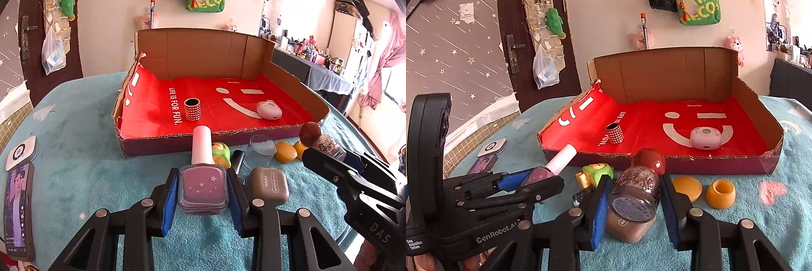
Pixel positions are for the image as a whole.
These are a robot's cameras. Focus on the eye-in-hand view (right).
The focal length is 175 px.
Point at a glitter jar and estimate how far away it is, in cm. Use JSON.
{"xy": [637, 194], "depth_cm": 9.4}
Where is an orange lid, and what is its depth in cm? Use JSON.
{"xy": [688, 188], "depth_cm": 18.6}
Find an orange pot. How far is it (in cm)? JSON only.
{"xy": [721, 193], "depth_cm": 17.5}
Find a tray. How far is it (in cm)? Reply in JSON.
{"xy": [774, 125], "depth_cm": 17.6}
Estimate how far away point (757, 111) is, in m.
0.231
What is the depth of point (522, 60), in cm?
89.1
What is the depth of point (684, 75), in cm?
39.5
